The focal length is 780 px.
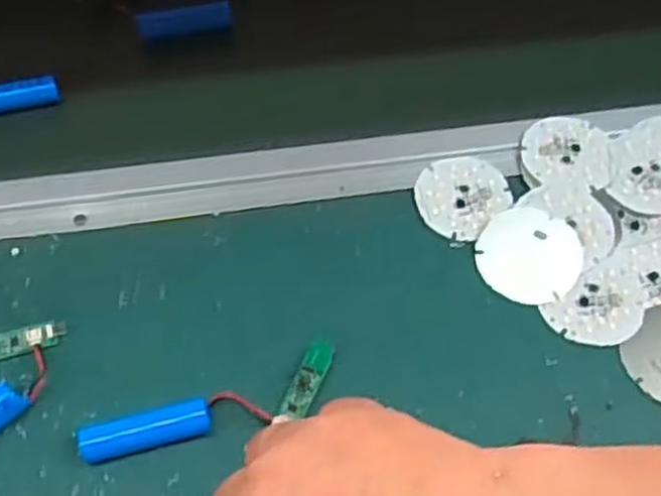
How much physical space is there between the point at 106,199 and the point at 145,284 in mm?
69

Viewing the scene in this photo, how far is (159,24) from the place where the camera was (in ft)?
1.838

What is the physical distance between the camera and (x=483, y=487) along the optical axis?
0.605 ft

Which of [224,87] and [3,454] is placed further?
[224,87]

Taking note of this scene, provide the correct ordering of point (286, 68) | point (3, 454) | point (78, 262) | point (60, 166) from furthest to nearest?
point (286, 68)
point (60, 166)
point (78, 262)
point (3, 454)

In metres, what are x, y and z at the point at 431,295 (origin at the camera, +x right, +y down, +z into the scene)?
(0.060, 0.028, 0.463)

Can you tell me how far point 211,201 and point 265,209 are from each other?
35mm

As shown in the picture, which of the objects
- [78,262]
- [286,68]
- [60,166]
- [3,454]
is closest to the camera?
[3,454]

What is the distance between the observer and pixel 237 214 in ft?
1.614

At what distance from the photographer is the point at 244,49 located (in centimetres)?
60.2

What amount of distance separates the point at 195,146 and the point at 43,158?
0.113 m

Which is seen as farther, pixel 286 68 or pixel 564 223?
pixel 286 68

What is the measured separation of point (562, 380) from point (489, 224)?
10.7 centimetres

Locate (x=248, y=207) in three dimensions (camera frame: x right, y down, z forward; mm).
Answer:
(-52, -26, 496)

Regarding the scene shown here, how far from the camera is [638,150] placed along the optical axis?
0.519 meters

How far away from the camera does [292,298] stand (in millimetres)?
459

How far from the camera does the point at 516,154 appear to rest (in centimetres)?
52.0

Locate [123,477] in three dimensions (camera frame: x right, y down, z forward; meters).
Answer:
(-0.106, 0.118, 0.398)

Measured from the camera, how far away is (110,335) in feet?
1.451

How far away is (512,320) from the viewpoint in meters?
0.460

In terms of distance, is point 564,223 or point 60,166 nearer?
point 564,223

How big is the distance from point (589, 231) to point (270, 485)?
0.340 m

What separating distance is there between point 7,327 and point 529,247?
31.0cm
